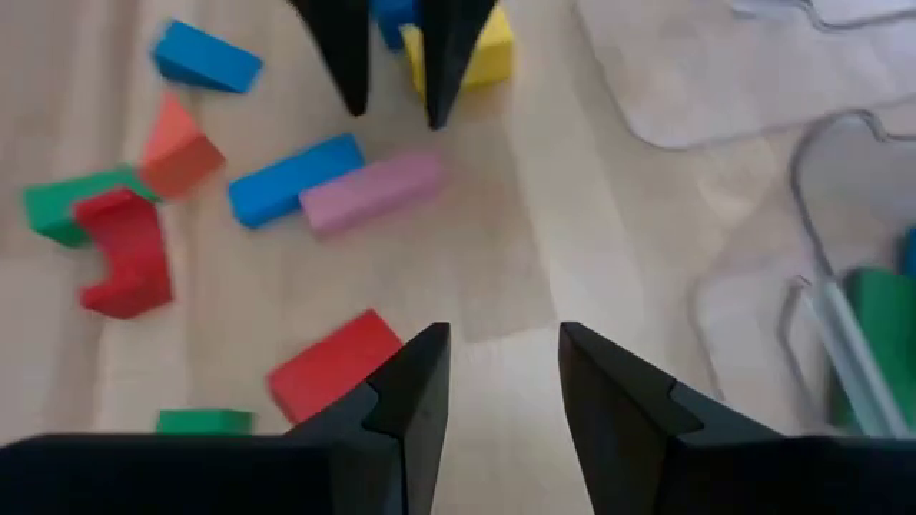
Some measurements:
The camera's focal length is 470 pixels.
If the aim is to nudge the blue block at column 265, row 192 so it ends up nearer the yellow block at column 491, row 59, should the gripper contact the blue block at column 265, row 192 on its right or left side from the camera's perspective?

Left

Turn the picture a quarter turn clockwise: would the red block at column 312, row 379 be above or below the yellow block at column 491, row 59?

Above

